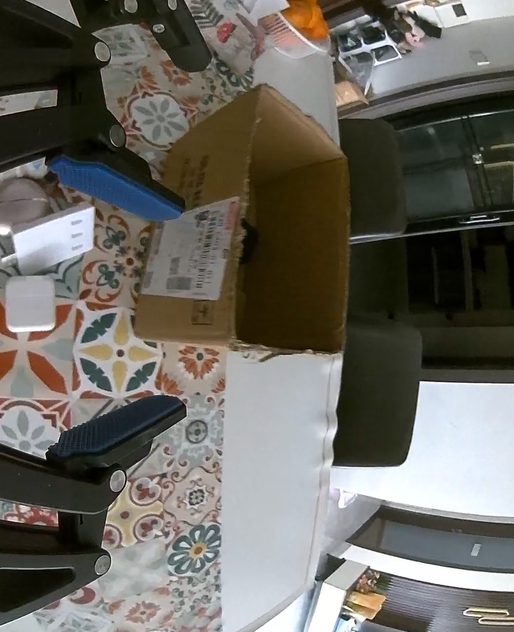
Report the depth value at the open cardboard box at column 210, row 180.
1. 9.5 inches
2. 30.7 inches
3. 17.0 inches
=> 1.
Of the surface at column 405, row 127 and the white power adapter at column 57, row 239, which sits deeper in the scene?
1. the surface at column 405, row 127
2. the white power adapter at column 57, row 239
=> 1.
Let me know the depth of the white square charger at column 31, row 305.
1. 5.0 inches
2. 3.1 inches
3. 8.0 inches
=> 3.
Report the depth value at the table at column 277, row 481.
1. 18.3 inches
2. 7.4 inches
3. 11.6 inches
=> 1.
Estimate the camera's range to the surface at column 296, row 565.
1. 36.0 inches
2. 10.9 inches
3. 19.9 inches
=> 3.
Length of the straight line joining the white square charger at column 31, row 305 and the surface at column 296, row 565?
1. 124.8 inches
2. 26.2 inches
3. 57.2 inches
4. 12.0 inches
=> 2.
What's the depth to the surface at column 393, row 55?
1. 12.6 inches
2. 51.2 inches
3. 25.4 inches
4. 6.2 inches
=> 2.
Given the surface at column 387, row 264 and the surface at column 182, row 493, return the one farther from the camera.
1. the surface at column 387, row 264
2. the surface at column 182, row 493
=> 1.
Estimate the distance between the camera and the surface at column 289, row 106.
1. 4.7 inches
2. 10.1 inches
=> 2.
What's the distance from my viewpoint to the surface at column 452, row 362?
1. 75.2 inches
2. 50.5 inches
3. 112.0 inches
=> 2.
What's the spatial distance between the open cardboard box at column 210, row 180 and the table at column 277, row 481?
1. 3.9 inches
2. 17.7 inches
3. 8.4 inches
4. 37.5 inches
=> 2.
